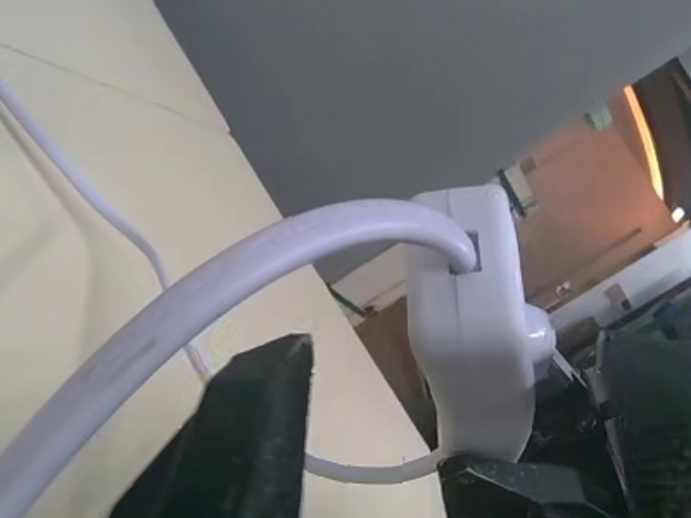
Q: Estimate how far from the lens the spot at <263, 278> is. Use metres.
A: 0.08
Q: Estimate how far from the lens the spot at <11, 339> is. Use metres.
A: 0.24
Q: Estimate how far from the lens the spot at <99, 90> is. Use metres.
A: 0.42
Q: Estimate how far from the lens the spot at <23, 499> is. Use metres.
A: 0.07
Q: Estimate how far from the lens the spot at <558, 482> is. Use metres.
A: 0.12
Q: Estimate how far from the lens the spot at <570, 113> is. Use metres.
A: 0.81
